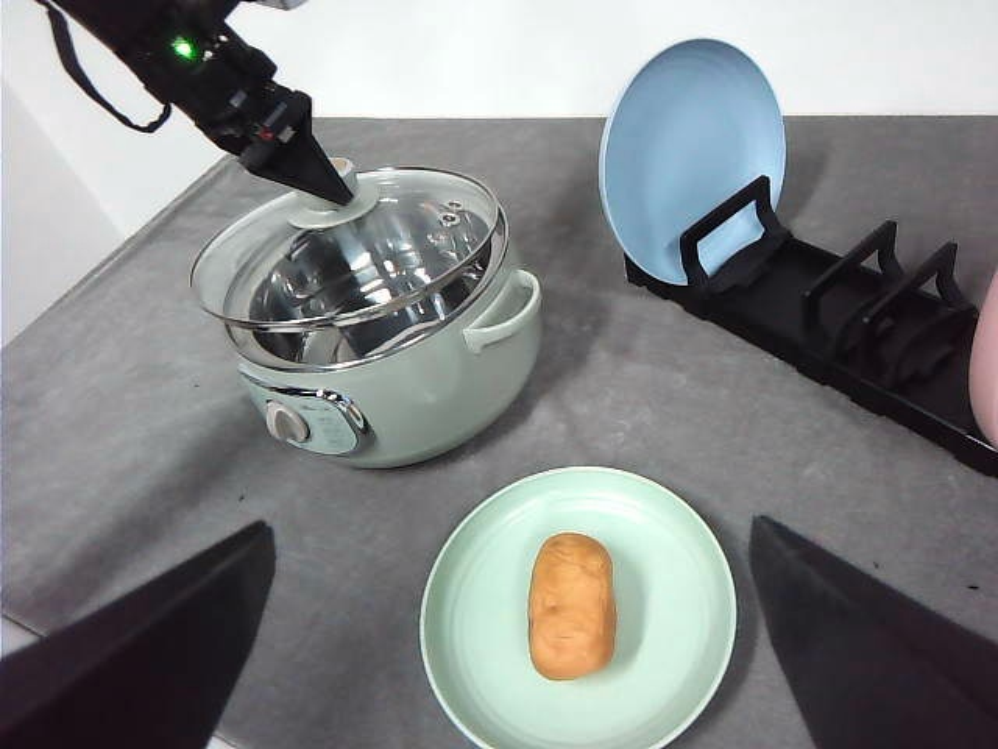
[INFO] front-most of the light blue plate at pixel (694, 128), the black dish rack at pixel (861, 328): black dish rack
[INFO] length (the orange-brown potato at pixel (569, 609)) (centimetres): 8.7
[INFO] the orange-brown potato at pixel (569, 609) aperture needed (centimetres): 5.1
